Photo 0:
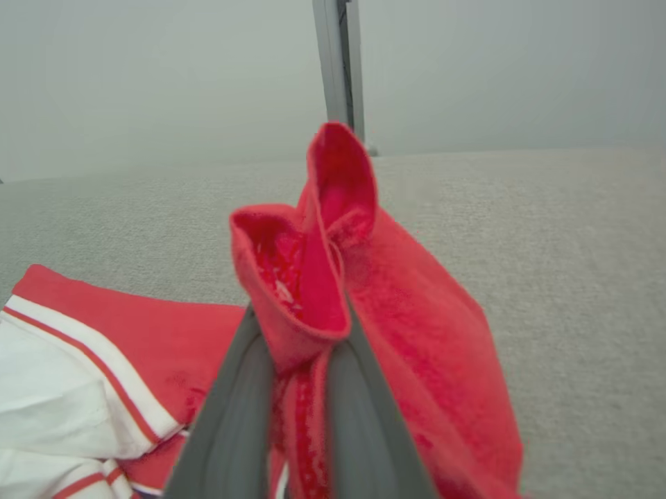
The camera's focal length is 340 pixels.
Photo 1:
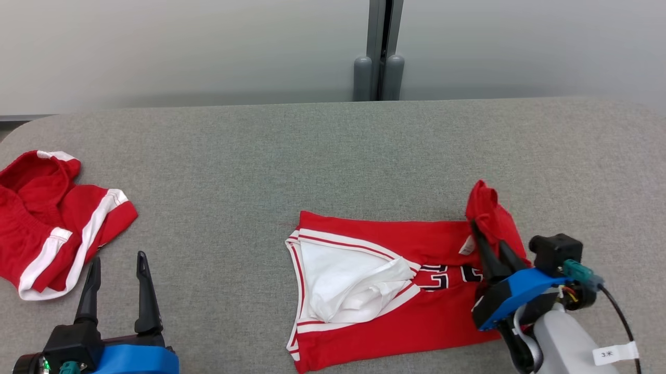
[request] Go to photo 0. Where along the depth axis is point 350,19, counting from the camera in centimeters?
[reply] About 50.2 centimeters.
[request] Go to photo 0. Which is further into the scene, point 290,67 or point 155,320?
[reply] That's point 290,67.
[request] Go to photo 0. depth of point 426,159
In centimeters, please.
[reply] I'd estimate 33.9 centimeters.
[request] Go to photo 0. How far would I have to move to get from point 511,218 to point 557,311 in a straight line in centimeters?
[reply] approx 8.2 centimeters
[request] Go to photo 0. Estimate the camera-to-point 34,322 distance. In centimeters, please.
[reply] Maybe 19.0 centimeters.
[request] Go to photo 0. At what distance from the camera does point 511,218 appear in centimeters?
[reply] I'd say 24.2 centimeters.
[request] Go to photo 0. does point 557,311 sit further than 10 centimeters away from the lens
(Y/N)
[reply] Y
